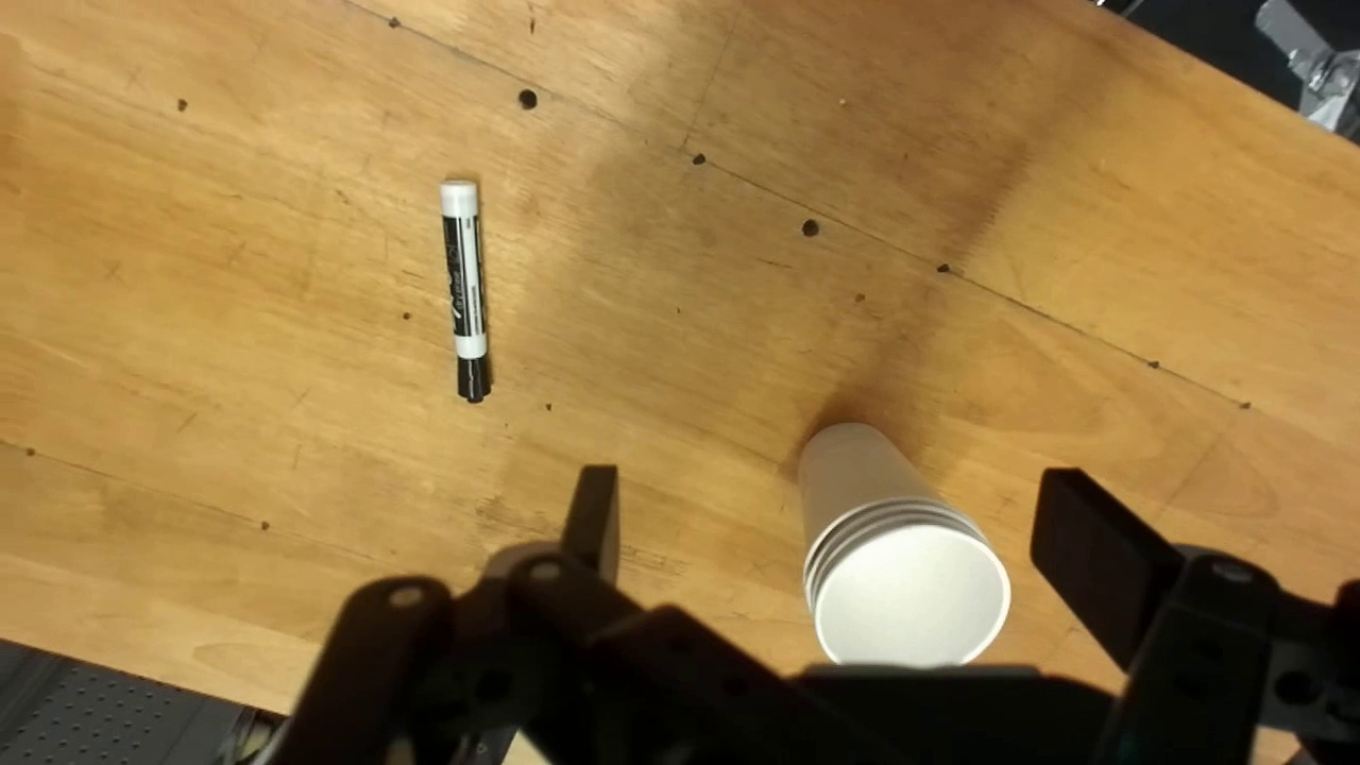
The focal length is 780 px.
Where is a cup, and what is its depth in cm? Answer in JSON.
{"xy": [904, 572], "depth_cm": 34.9}
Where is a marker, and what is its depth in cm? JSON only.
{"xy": [455, 189], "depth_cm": 38.6}
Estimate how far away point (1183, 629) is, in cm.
9.5
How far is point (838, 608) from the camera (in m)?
0.35
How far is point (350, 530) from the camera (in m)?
0.48
